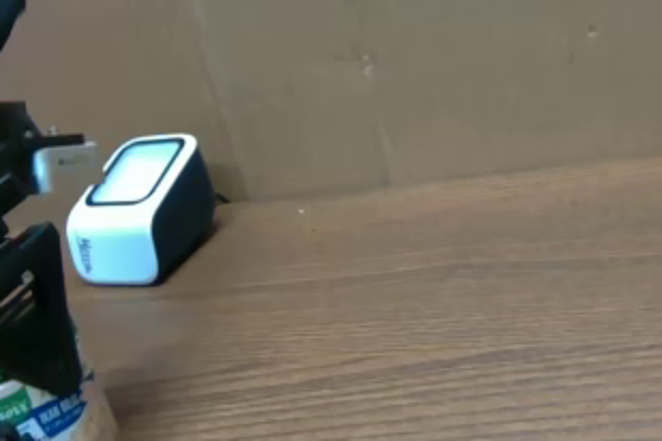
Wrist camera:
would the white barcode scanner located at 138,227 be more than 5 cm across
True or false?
True
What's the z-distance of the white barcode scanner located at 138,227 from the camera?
55.0 cm
